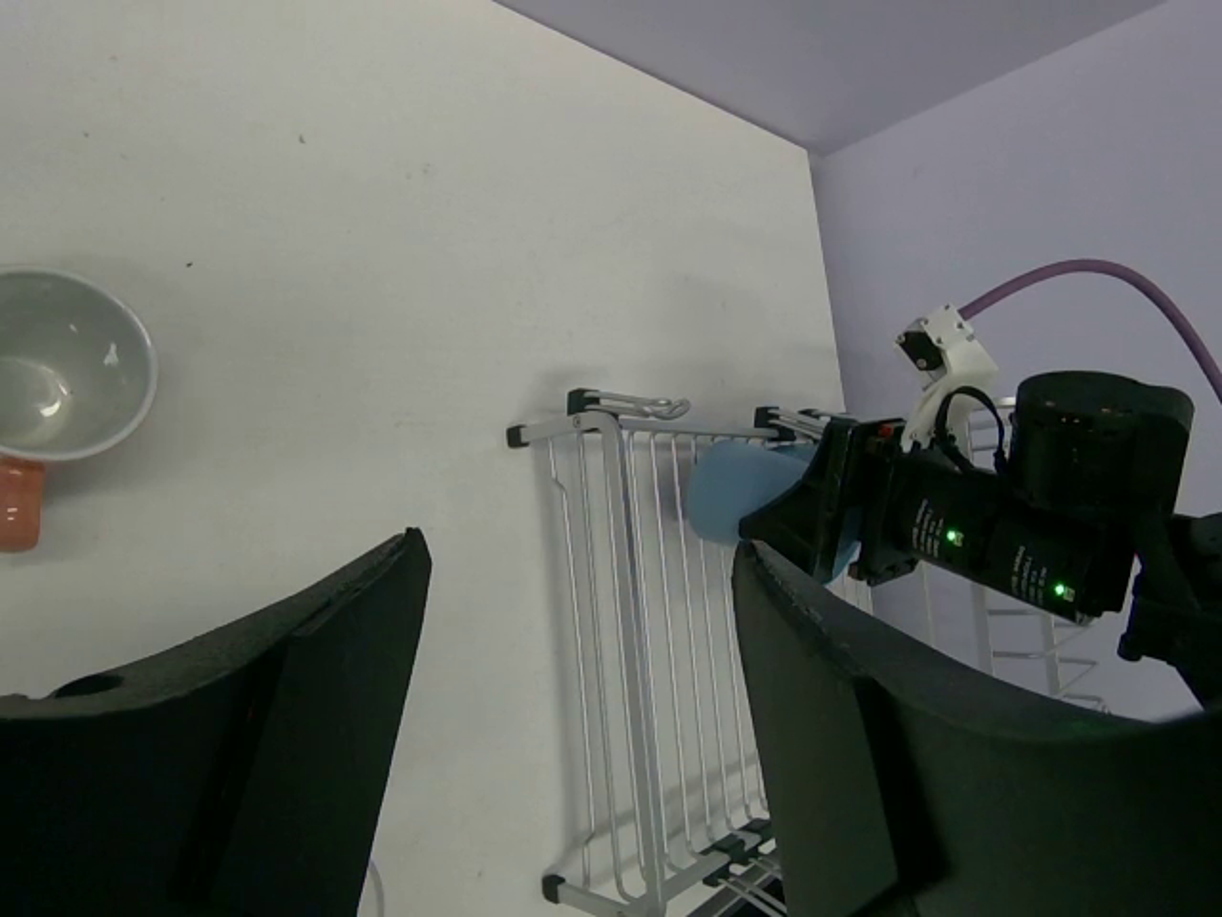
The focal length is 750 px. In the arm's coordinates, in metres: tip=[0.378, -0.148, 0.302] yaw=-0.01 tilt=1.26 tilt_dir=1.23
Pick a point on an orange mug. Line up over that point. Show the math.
Orange mug: pixel (79, 358)
Going straight down, the gripper lands at: (164, 599)
Error right in the image ≈ -0.055 m
Error up in the image ≈ 0.094 m
Image right, in the arm's axes = (cos(yaw), sin(yaw)) = (cos(-0.01), sin(-0.01)) = (1.000, -0.010)
Image up, in the arm's axes = (-sin(yaw), cos(yaw)) = (0.010, 1.000)
Move = error right × image right + error up × image up = -0.055 × (1.000, -0.010) + 0.094 × (0.010, 1.000) = (-0.054, 0.095) m
Goal = tip + move = (0.378, -0.148) + (-0.054, 0.095) = (0.324, -0.053) m
Distance to move = √((-0.054)² + 0.095²) = 0.109 m
Lined up before the move (within 0.02 m)? 0.109 ≥ 0.02, so no
